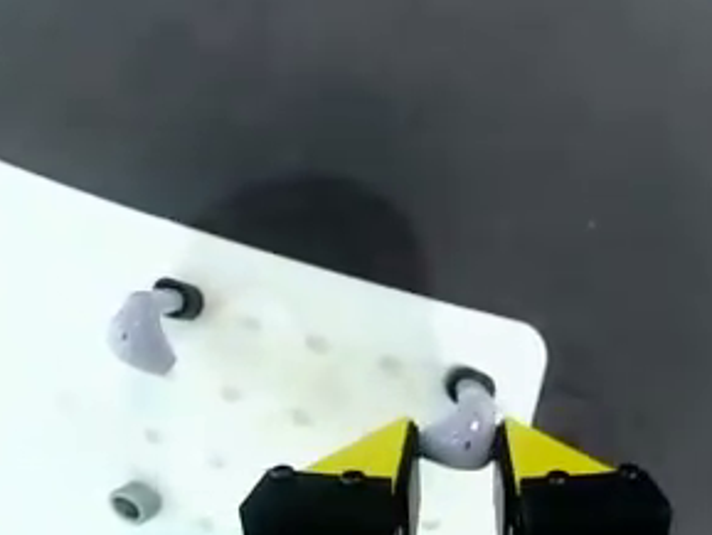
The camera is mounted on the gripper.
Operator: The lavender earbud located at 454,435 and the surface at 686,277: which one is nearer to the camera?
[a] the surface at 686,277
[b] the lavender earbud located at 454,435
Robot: b
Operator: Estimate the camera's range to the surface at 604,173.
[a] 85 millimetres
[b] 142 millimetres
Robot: b
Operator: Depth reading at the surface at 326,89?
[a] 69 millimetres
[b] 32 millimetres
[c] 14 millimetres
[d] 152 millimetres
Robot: d
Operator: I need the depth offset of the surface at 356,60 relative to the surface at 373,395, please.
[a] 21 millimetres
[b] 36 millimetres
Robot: a
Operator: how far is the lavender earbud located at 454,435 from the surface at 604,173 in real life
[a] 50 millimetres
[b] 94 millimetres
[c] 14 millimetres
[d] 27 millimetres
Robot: b
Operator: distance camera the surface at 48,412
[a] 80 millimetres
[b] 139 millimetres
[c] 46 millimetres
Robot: b
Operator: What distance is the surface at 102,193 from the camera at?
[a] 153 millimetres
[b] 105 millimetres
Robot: a
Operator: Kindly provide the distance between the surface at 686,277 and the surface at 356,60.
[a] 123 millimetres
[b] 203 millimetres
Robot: a
